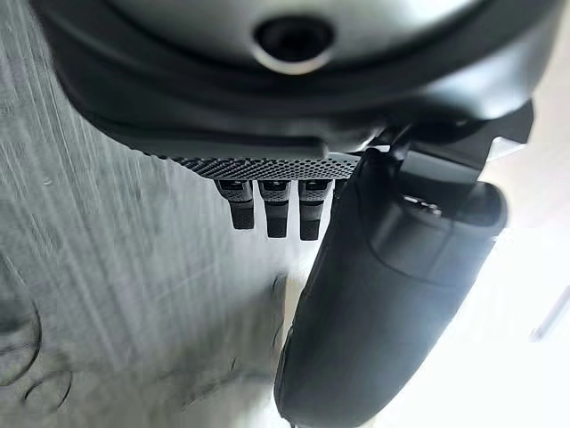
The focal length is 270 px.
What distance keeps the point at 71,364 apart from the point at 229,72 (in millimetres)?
982

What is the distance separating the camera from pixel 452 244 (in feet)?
0.173

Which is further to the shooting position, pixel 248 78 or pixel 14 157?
pixel 14 157

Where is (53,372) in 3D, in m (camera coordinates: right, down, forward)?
(-0.629, 0.382, 0.688)

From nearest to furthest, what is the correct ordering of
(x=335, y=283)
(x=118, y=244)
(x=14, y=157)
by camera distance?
(x=335, y=283)
(x=14, y=157)
(x=118, y=244)

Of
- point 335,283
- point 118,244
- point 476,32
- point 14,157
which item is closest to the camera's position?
point 476,32

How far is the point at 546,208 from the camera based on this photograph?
1011 mm

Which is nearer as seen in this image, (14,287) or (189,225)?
(14,287)

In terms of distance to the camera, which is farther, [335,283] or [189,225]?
[189,225]

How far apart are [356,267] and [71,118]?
0.703 m

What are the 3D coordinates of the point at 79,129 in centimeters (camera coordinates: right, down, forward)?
(-44.9, -19.5, 55.6)

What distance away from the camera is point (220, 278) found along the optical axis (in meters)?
0.964

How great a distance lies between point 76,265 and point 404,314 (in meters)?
0.820

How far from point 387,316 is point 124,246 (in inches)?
31.70

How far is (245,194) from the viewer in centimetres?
14.9

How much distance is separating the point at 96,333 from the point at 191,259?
30.8cm

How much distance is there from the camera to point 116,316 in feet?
2.525

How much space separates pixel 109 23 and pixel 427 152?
2.23 inches

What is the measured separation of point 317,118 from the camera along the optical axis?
0.052m

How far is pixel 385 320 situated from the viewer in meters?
0.065

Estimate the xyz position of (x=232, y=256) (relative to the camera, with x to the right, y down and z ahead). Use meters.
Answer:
(-0.229, 0.113, 0.952)

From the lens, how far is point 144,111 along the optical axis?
0.170 ft

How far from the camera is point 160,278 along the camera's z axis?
0.820 m
